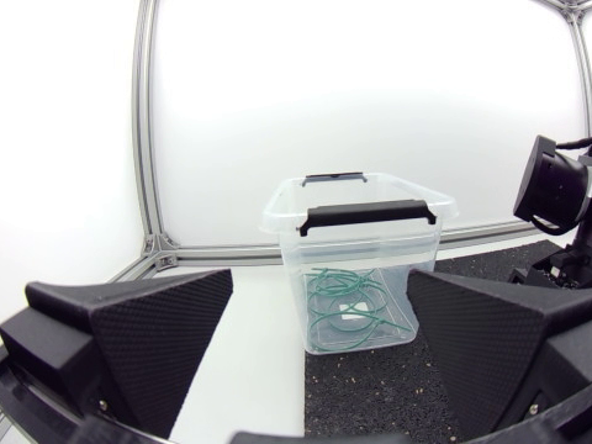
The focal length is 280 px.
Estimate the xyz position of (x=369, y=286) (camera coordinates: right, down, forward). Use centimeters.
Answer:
(7.2, 6.6, 26.8)

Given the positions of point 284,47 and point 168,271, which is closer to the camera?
point 284,47

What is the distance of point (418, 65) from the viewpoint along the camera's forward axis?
526 mm

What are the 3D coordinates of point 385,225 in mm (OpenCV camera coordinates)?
(78, 3, 235)

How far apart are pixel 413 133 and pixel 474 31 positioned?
1.159ft

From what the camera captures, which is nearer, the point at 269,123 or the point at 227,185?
the point at 269,123

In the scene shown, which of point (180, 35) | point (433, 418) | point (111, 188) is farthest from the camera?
point (180, 35)

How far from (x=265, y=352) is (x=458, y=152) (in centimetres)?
59.4

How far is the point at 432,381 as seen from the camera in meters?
0.23

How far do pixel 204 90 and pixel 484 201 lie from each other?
0.74 m

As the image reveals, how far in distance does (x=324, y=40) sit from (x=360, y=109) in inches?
7.13

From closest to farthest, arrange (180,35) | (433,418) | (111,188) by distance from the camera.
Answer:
(433,418)
(111,188)
(180,35)

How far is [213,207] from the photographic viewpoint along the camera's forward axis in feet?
2.09

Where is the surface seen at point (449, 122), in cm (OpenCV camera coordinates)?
(36.1, -23.1, 55.8)

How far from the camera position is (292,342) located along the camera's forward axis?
1.139 ft

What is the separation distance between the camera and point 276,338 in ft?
1.17

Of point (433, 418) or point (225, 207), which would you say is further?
point (225, 207)

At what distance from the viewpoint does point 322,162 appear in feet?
1.96

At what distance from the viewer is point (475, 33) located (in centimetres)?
48.5

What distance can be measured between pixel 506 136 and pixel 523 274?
0.55m

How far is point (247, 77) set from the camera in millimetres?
555

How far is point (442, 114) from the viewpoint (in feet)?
1.82

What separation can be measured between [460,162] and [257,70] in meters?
0.53
